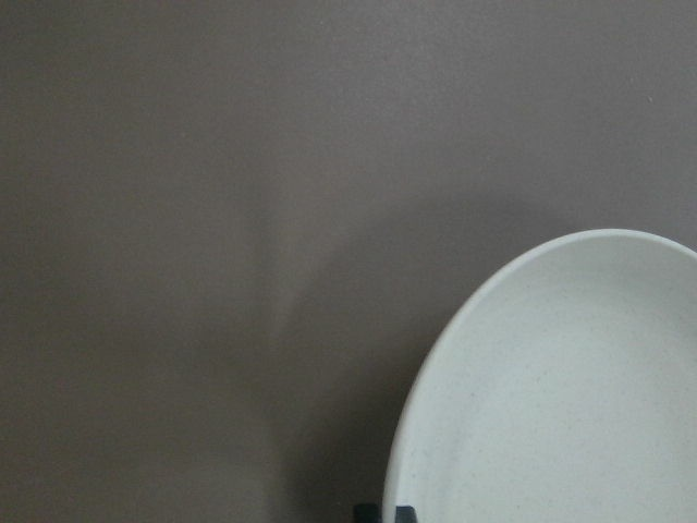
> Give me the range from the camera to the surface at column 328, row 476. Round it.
19 cm
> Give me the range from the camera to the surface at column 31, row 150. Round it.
17 cm
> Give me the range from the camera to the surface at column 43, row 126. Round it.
18 cm
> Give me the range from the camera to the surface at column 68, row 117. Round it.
18 cm
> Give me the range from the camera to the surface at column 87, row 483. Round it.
17 cm
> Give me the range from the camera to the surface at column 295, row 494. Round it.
19 cm
